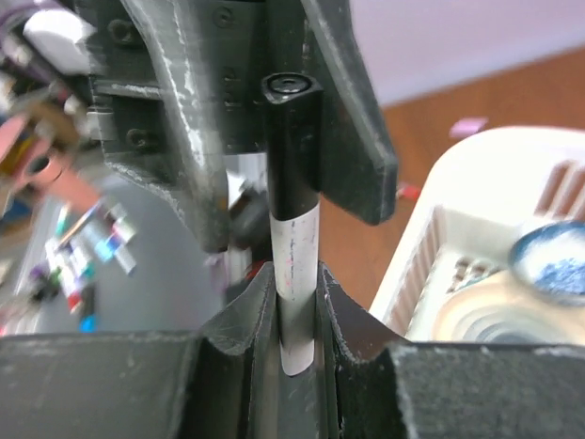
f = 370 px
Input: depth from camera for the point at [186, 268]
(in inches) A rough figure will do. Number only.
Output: 26
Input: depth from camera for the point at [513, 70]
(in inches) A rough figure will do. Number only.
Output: 27
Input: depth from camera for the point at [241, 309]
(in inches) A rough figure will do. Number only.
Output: 4
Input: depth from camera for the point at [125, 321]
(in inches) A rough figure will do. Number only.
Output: 25
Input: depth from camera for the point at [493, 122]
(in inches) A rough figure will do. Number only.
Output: 25
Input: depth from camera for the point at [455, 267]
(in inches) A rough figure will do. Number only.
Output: 20
